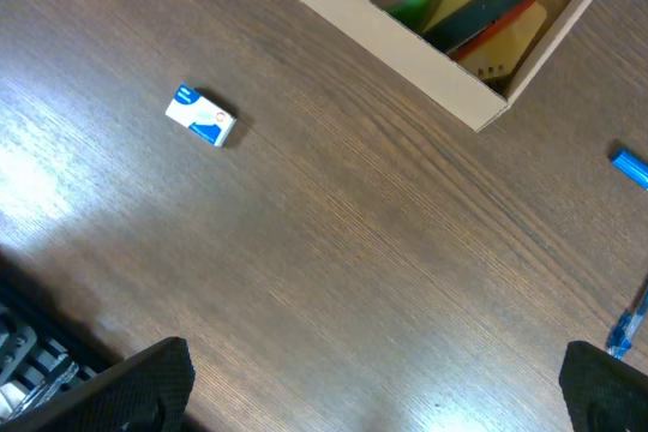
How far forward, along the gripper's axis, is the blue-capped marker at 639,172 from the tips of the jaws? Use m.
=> approx. 0.235 m
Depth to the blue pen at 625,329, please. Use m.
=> approx. 0.335 m
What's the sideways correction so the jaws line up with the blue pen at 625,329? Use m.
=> right by 0.214 m
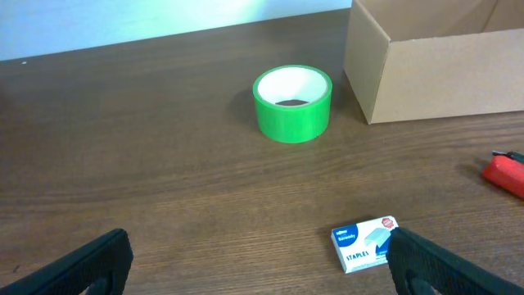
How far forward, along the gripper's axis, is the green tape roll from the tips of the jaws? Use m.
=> approx. 0.277 m
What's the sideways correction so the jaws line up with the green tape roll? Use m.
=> right by 0.040 m
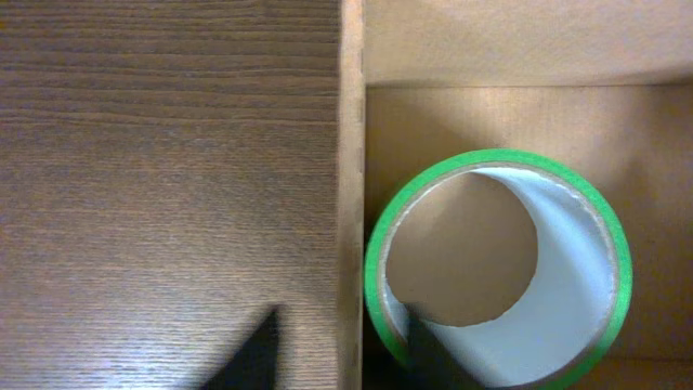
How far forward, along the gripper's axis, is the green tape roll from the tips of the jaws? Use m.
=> approx. 0.043 m
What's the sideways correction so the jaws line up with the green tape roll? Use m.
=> right by 0.081 m
